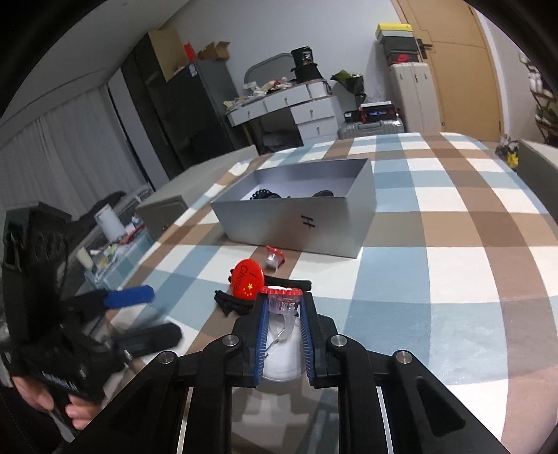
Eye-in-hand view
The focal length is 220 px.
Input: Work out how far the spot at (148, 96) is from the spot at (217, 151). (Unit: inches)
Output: around 52.2 in
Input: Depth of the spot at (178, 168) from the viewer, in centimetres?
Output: around 240.4 cm
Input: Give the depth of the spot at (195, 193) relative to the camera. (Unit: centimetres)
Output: around 52.1 cm
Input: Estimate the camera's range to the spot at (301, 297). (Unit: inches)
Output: around 4.5 in
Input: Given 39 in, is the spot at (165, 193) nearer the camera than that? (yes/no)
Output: yes
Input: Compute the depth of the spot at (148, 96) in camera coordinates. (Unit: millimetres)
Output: around 1783 mm
